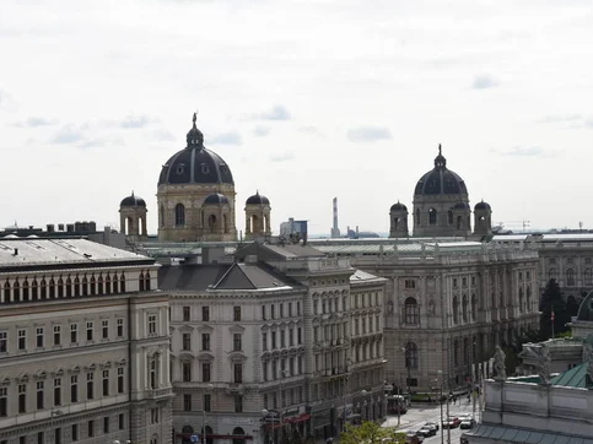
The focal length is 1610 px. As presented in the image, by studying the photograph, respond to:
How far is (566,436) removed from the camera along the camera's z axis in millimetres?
79268

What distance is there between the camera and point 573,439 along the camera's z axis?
7870 centimetres

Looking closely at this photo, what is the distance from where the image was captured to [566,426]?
261 ft

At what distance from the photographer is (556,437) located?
7958 centimetres

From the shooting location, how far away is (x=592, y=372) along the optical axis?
3092 inches
